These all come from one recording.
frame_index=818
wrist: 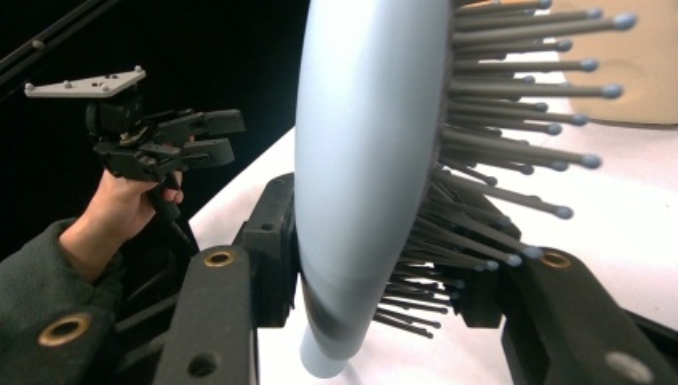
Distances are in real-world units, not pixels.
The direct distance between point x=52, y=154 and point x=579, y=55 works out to 1086 millimetres.
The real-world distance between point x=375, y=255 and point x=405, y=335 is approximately 176 millimetres.
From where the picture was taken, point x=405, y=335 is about 219 millimetres away.
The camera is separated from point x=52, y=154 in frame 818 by 866 millimetres.
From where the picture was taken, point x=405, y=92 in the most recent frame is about 51 millimetres away.
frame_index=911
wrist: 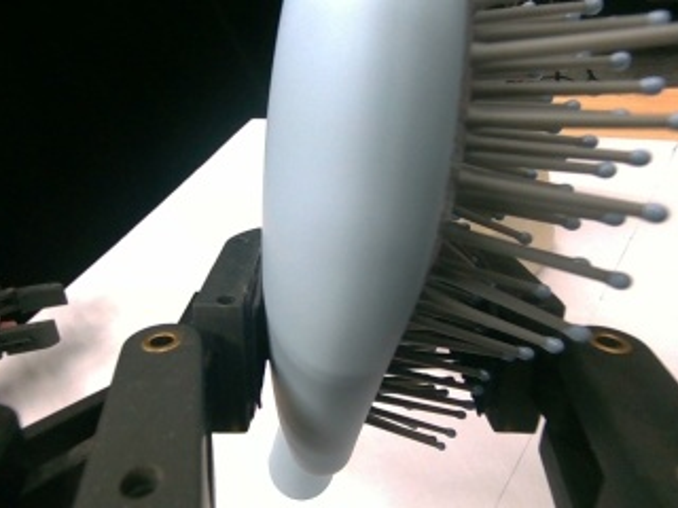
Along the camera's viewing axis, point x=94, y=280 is 528 millimetres out.
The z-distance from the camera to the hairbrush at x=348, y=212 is 56 millimetres.
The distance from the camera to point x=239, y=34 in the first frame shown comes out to 1081 millimetres.
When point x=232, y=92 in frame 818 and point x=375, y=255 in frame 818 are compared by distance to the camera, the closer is point x=375, y=255 in frame 818.
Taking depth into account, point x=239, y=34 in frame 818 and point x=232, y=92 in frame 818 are 177 millimetres apart.
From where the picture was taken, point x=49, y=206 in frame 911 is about 1053 millimetres away.
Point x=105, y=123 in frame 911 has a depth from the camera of 1116 millimetres.
